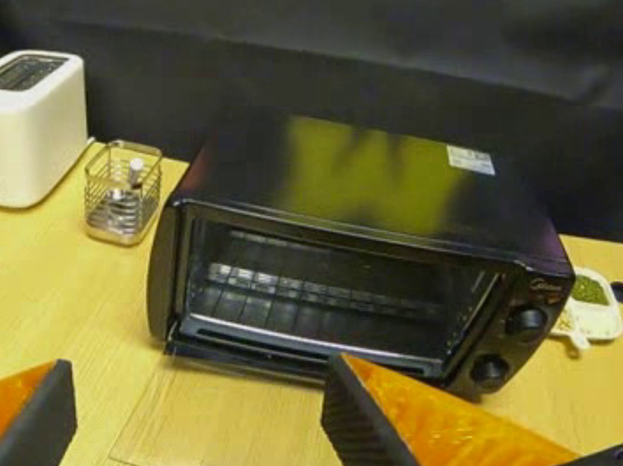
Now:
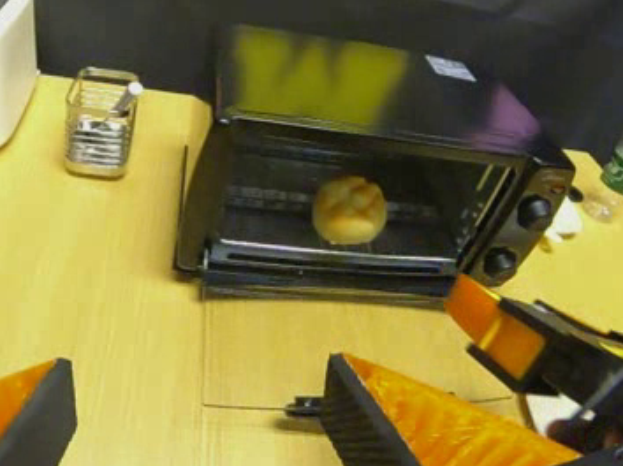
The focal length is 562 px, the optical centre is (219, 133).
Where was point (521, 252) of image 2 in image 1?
[516, 360]
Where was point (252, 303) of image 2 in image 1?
[215, 378]
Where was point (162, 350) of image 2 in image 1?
[122, 409]
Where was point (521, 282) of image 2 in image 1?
[521, 392]
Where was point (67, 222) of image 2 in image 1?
[71, 279]
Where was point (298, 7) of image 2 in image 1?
[355, 94]
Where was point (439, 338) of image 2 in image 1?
hidden
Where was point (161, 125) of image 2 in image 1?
hidden
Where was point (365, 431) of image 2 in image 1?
on the gripper
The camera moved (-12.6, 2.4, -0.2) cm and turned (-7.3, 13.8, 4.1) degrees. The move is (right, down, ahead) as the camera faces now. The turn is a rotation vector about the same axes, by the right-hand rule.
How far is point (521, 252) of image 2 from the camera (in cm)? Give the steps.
Same point in image 1: (516, 360)
Lens distortion: too large to triangulate
Estimated depth ≈ 46.2 cm
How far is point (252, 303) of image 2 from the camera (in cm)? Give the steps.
Same point in image 1: (215, 378)
Lens distortion: too large to triangulate
Estimated depth ≈ 46.6 cm
